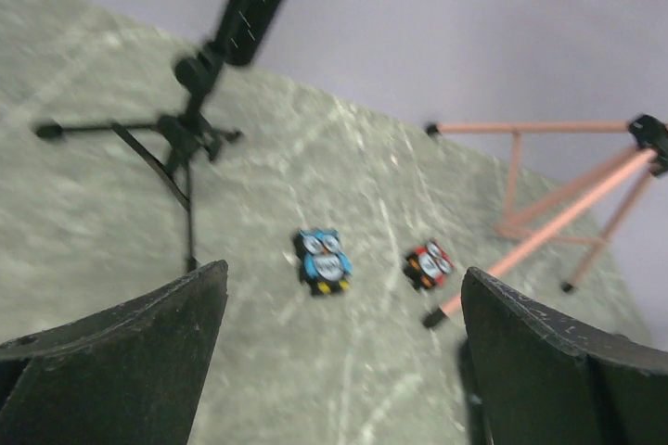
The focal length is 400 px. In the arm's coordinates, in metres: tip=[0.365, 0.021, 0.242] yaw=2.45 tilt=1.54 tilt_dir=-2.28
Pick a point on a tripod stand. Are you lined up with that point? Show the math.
Tripod stand: pixel (189, 133)
Where the gripper would land if lowered vertically: (196, 399)
Error right in the image ≈ -0.070 m
Error up in the image ≈ 0.166 m
Image right, in the arm's axes = (cos(yaw), sin(yaw)) = (cos(2.45), sin(2.45)) = (-0.770, 0.638)
Image up, in the arm's axes = (-sin(yaw), cos(yaw)) = (-0.638, -0.770)
Move = error right · image right + error up · image up = -0.070 · (-0.770, 0.638) + 0.166 · (-0.638, -0.770) = (-0.052, -0.172) m
Goal = tip + move = (0.365, 0.021) + (-0.052, -0.172) = (0.313, -0.151) m
Length of the move = √((-0.052)² + (-0.172)²) = 0.180 m
Lined up (within 0.02 m)? 0.180 ≥ 0.02, so no
